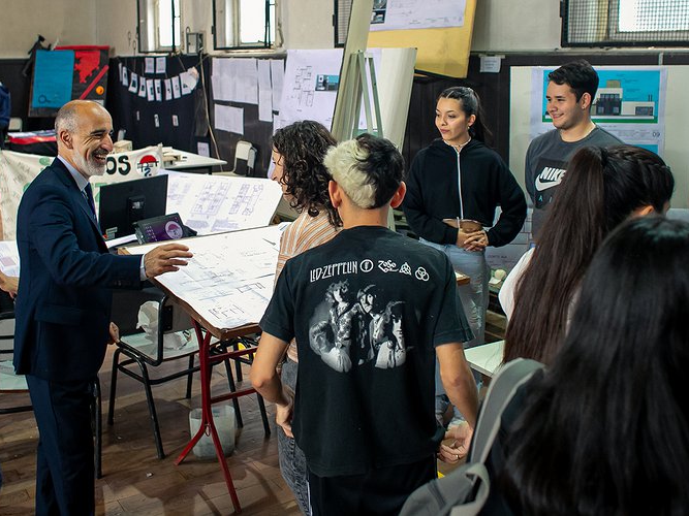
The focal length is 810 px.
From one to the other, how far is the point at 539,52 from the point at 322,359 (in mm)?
3812

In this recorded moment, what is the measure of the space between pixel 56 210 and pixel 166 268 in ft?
1.37

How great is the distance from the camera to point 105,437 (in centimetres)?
392

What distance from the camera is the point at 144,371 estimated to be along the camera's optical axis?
3.58 metres

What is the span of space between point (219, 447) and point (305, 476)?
127cm

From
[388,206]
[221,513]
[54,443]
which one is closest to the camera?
[388,206]

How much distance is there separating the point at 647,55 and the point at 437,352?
3230 mm

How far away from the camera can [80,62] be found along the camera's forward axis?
1279 centimetres

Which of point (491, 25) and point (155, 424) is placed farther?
point (491, 25)

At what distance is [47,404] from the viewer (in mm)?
2618

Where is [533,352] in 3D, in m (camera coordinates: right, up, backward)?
(0.39, -0.20, -1.71)

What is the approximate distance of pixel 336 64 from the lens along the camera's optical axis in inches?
224

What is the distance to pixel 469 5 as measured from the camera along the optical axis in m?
5.35

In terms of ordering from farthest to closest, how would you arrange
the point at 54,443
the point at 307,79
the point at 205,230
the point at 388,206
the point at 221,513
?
the point at 307,79, the point at 205,230, the point at 221,513, the point at 54,443, the point at 388,206

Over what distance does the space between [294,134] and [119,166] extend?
10.4 feet

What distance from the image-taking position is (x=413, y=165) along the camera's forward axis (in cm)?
407

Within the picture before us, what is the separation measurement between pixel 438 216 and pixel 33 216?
6.71 feet

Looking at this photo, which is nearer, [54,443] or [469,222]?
[54,443]

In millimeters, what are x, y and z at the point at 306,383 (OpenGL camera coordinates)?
(-89, -293, -1899)

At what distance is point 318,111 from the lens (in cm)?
580

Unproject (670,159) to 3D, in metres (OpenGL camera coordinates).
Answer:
(1.72, 0.52, -4.32)

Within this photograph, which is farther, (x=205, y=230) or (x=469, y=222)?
(x=205, y=230)

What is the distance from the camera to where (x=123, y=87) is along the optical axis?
40.2 ft
